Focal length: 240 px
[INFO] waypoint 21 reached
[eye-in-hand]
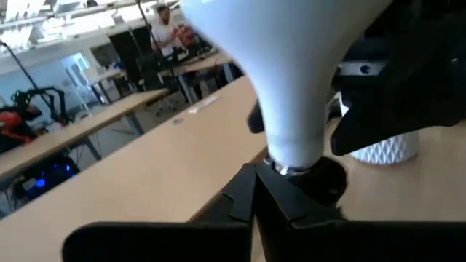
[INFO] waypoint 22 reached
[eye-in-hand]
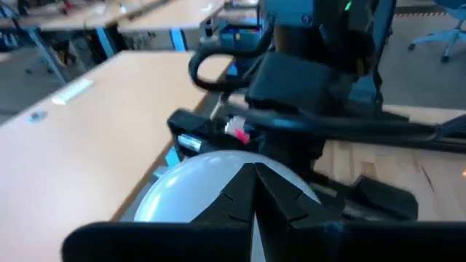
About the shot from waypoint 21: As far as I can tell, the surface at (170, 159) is 0.8 m from the camera.
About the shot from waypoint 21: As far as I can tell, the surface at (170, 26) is 3.5 m from the camera.
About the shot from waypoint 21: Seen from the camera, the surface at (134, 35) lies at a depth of 3.8 m.
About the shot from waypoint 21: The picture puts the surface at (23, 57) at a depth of 4.0 m.
